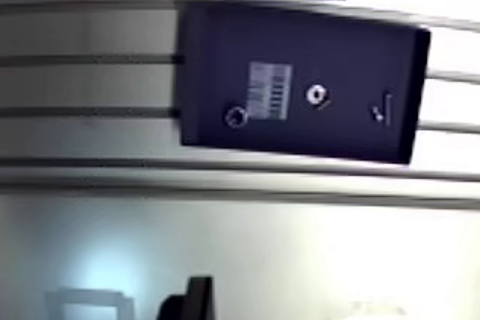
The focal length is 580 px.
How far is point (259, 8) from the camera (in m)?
0.48
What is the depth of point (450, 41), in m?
0.50
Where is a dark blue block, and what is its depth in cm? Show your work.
Location: (270, 56)
Opposite edges: (179, 71), (421, 92)
Apparent size = √((421 − 179)² + (92 − 71)²) = 243 px
Physical size ≈ 21.5 cm
Distance = focal length × physical size / apparent size = 580 × 21.5 / 243 = 51.3 cm
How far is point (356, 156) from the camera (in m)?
0.52
